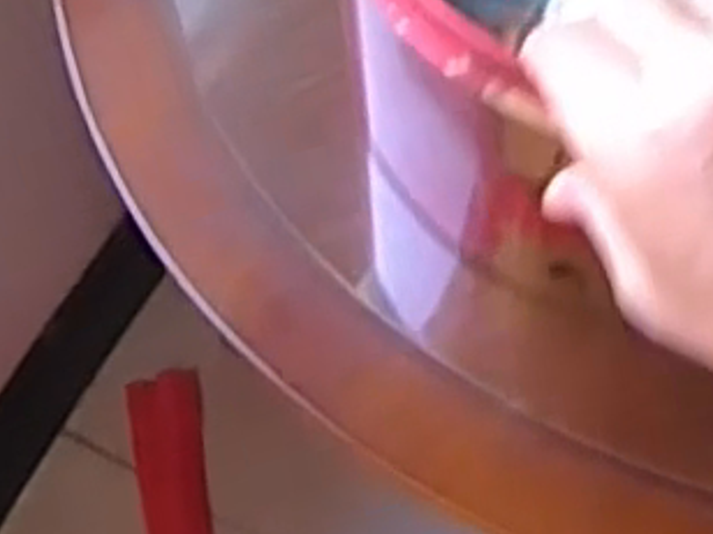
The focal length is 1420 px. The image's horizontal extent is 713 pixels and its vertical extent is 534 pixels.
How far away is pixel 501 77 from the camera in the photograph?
359 millimetres

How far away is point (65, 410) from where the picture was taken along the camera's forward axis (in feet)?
3.469

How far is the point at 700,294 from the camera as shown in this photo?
302 millimetres

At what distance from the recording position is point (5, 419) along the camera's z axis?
1.030 m

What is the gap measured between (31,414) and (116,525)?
10.3 cm

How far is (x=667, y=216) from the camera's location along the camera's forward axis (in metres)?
0.295

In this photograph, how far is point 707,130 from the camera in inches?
11.29

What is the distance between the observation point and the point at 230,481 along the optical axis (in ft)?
3.427

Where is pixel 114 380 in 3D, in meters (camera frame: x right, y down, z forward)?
(-0.182, 0.086, 1.070)

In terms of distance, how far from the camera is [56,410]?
1.052 meters

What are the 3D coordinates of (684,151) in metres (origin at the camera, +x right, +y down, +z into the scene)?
(0.066, -0.023, 0.288)

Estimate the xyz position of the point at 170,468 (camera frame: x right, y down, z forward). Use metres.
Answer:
(-0.138, 0.149, 1.049)

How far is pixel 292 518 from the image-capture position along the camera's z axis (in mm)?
1037
